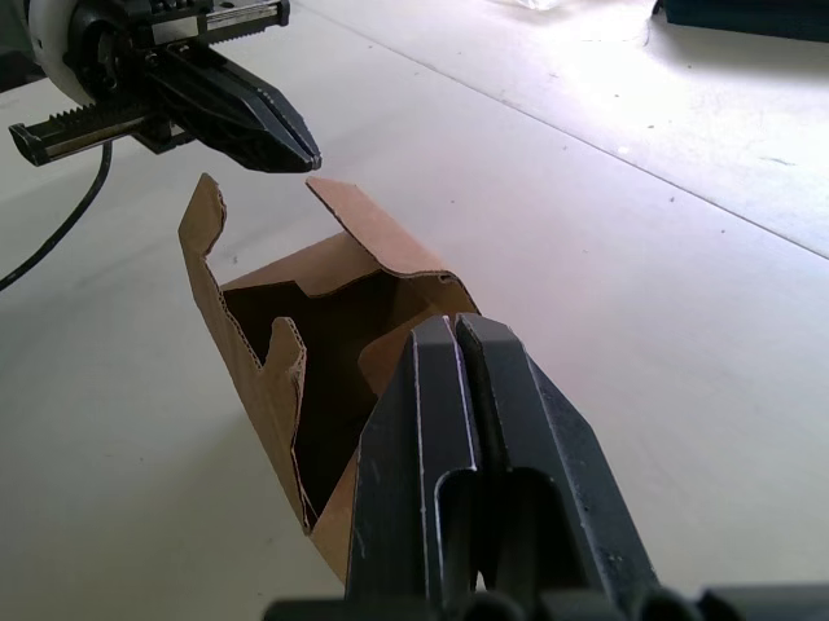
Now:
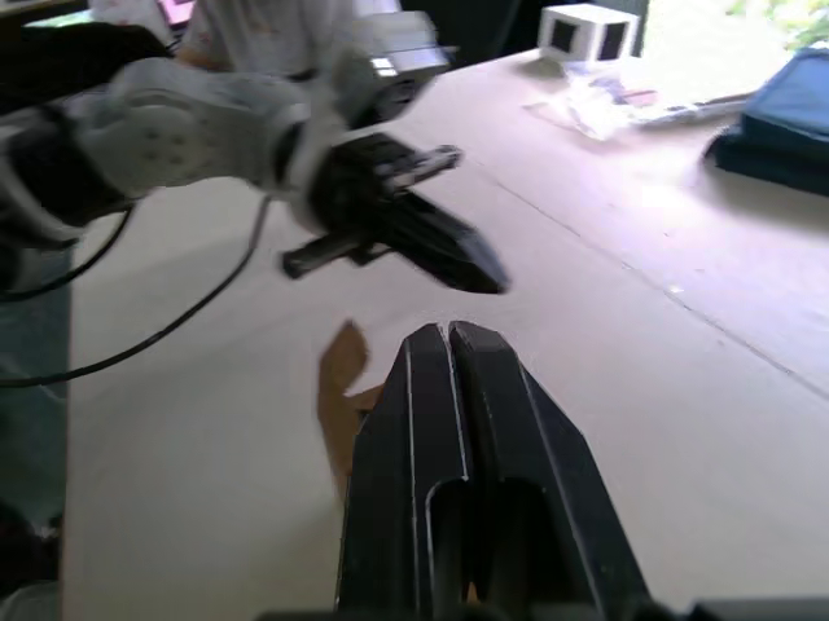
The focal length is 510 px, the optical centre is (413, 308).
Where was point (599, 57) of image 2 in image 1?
out of view
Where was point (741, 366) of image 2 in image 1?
[697, 220]
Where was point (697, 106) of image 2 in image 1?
out of view
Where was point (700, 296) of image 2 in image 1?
[651, 155]
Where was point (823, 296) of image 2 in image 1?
[786, 138]
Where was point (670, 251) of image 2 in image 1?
[618, 113]
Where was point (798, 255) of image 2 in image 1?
[759, 100]
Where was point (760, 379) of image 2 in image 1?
[719, 231]
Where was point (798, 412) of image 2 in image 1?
[760, 258]
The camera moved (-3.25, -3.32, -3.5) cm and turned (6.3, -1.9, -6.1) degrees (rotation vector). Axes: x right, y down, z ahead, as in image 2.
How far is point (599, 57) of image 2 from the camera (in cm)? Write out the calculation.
Match in image 1: out of view, so can't triangulate
Depth by eye ~ 63.4 cm
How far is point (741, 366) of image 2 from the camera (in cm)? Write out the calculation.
Match in image 1: (697, 220)
Lens distortion: small
Without the rotation = (697, 220) rotated by (-6.3, 1.9, 6.1) degrees = (722, 307)
Disparity in y = 307 - 366 = -59 px
Pixels from centre = 307 - 308 = -1 px
Depth = (focal length * move down - pixels from centre * move ahead) / disparity = (510 * (-3.32) - (-1) * (-3.5)) / (-59) = (-1693.2 - 3.5) / (-59) = -1696.7 / (-59) = 28.8 cm
